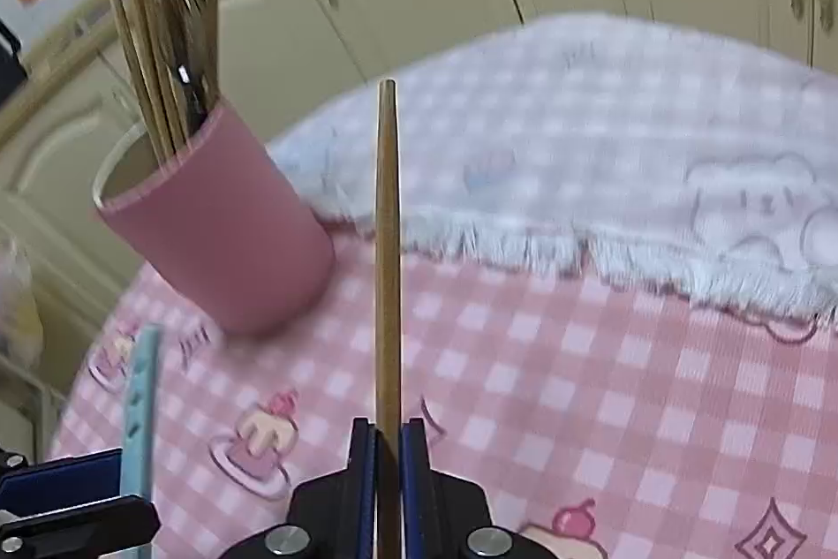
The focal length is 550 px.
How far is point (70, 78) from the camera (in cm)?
91.5
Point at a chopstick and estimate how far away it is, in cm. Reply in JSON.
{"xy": [391, 387], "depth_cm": 12.3}
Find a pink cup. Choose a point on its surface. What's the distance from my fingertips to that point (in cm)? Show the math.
Where the fingertips would meet: pixel (393, 449), depth ≈ 12.9 cm
Pink cup: pixel (215, 219), depth ≈ 25.8 cm
Ahead = object depth - fingertip depth = 25.8 - 12.9 = 12.9 cm
Right of the fingertips ≈ -8.7 cm
Down from the fingertips ≈ -7.6 cm
Distance = √(ahead² + right² + down²) = √(12.9² + (-8.7)² + (-7.6)²) = 17.3 cm
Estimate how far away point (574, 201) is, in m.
0.26
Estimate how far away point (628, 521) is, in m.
0.17
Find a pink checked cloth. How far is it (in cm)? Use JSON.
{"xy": [837, 490], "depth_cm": 13.8}
